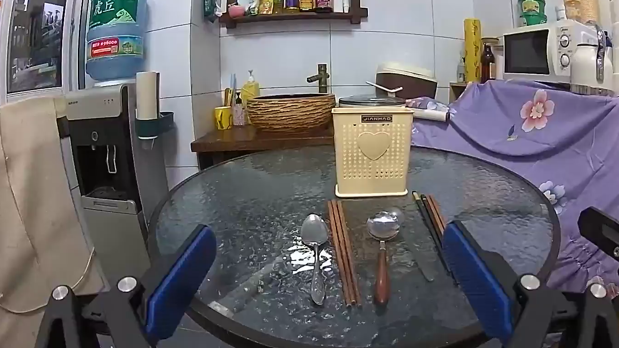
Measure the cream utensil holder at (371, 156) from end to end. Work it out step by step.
True size ≈ 16.3 cm
Endpoints: (372, 107), (373, 196)
Size in pixels = √((373 - 372)² + (196 - 107)²) = 89 px
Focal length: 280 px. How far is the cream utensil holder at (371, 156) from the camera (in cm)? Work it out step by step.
Depth = focal length × true size / size in pixels = 280 × 16.3 / 89 = 51.3 cm
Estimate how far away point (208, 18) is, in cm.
109.3
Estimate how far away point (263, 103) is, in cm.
106.0
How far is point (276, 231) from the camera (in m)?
0.390
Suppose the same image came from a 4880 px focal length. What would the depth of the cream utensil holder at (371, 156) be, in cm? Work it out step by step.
Depth = focal length × true size / size in pixels = 4880 × 16.3 / 89 = 893.8 cm
